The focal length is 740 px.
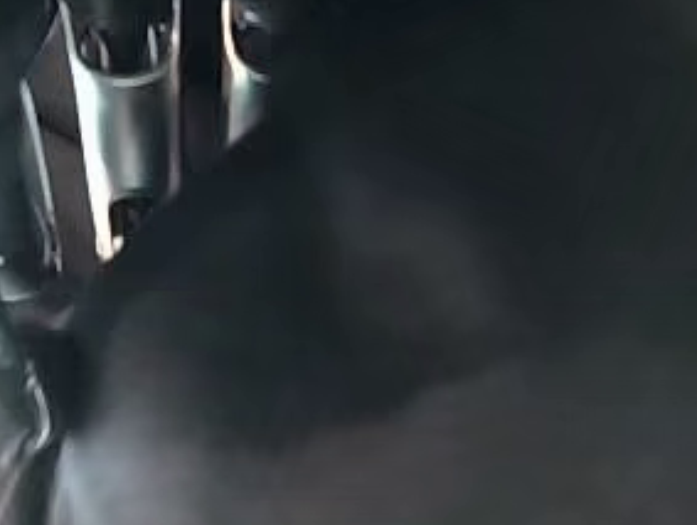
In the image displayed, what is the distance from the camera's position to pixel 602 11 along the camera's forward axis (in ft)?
0.312

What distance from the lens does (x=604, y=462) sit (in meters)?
0.081

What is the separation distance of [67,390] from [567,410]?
2.30 inches

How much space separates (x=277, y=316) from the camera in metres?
0.087

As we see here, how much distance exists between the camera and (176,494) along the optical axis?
80mm

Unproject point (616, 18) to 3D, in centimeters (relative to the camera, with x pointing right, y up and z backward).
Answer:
(2.9, 2.6, -9.5)

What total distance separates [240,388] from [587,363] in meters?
0.038

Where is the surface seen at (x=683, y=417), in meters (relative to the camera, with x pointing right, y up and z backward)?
(0.035, -0.017, -0.084)

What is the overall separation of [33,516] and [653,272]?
8.0 centimetres

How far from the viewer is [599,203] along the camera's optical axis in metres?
0.090

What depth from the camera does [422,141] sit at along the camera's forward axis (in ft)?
0.302

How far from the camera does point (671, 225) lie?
0.091 m

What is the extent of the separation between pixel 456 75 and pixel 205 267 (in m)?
0.036

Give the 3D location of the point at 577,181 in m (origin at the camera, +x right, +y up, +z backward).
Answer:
(0.025, 0.008, -0.091)

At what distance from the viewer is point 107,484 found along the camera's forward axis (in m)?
0.083

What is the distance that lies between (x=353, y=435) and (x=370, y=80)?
42 millimetres

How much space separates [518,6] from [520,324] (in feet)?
0.120

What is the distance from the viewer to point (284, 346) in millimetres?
86
